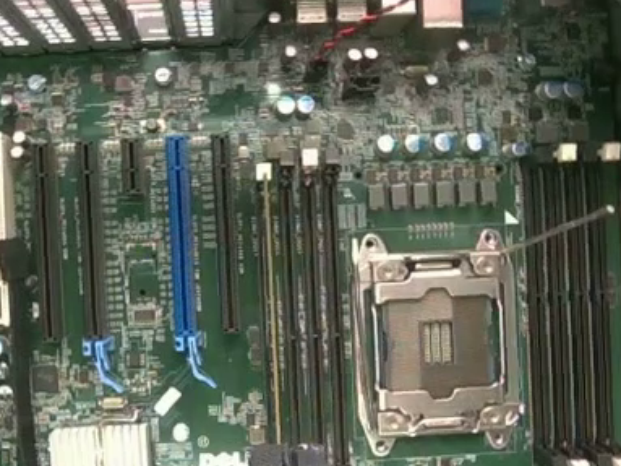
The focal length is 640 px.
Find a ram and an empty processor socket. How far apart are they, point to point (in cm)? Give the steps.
Ram: at (269, 307), depth ~ 29.4 cm
Empty processor socket: at (438, 341), depth ~ 29.6 cm
Difference in the image plane ~ 8.0 cm
Depth difference = 29.6 - 29.4 = 0.2 cm
Straight-line distance = sqrt(difference in the image plane**2 + depth difference**2) = sqrt(8.0**2 + 0.2**2) = 8.0 cm
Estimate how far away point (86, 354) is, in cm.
28.1
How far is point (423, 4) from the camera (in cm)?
26.9
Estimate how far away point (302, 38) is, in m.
0.30
